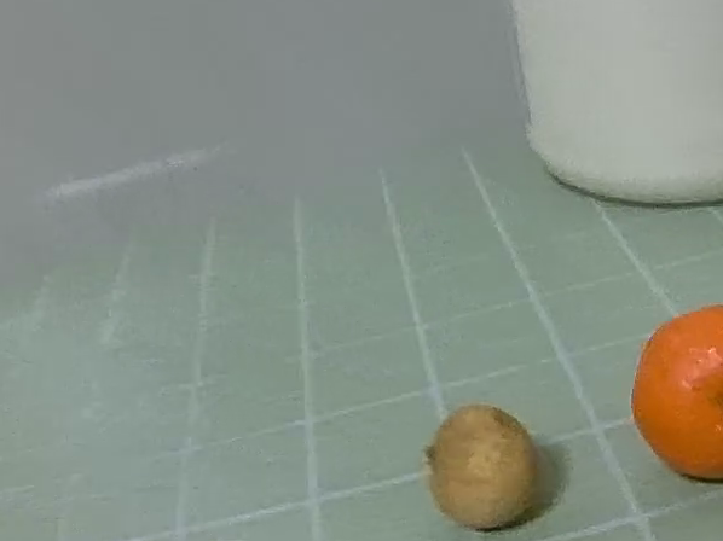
Operator: Where in the image do you see an orange mandarin, and how far from the camera (in cm)?
Robot: 718,393, 18.1 cm
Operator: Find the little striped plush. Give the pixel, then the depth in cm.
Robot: Little striped plush not found.
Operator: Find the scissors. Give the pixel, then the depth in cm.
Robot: No scissors visible.
Operator: Point to a small brown kiwi, then give the depth in cm.
Robot: 486,467, 18.5 cm
